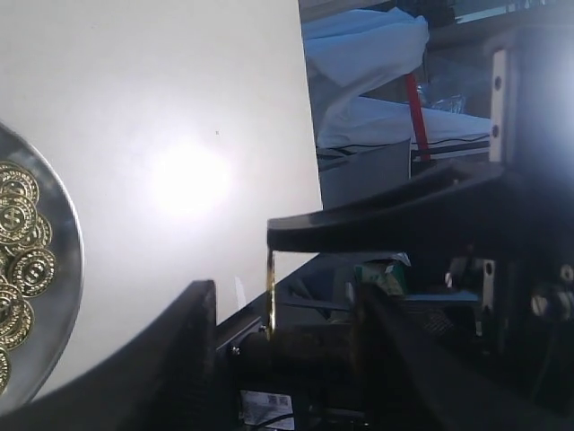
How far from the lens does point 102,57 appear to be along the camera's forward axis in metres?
0.392

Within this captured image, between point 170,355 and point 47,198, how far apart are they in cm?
27.2

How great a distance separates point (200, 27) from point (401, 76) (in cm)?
180.9

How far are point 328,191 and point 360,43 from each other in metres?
0.764

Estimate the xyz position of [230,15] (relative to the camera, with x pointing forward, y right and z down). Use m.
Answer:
(0.627, -0.078, -0.254)

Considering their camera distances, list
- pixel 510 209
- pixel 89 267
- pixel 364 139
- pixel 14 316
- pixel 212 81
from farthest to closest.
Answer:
pixel 364 139
pixel 212 81
pixel 89 267
pixel 14 316
pixel 510 209

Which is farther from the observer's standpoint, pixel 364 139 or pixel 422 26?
pixel 364 139

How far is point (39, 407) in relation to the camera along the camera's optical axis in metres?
0.062

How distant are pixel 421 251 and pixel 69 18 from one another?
0.357 meters

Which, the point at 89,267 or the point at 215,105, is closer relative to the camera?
the point at 89,267

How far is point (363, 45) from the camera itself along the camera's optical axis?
6.664 feet

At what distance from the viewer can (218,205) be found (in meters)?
0.547

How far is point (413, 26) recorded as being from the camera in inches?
79.48

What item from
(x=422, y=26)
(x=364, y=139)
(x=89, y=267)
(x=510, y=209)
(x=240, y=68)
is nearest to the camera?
(x=510, y=209)

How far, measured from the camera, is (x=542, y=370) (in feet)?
0.434

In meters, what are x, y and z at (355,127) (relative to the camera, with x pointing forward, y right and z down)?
(2.242, 0.357, -0.348)

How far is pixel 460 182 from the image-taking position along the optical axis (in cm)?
13.1

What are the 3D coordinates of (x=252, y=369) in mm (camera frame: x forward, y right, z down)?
(489, -36, 191)

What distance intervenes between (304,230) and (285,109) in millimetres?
682

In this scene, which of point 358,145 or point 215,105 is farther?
point 358,145

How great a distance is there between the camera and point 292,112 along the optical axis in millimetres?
824

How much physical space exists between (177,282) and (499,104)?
38.7cm

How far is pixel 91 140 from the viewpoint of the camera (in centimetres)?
37.1
